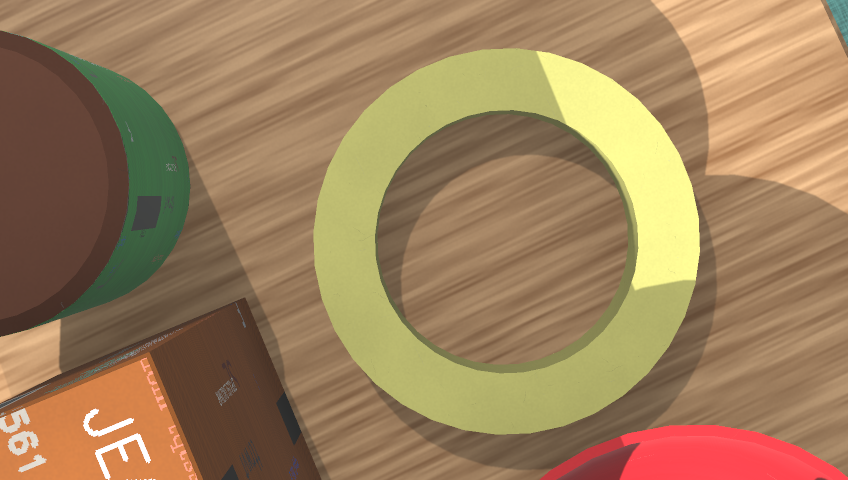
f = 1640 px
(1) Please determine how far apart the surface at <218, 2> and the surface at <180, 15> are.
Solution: about 1.2 cm
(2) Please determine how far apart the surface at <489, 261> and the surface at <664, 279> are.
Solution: about 5.5 cm
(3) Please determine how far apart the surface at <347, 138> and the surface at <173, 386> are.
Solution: about 15.3 cm
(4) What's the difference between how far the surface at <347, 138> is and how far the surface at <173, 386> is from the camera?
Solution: about 13.8 cm
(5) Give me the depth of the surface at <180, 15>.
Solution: about 49.5 cm
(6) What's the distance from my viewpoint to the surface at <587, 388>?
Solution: about 47.4 cm
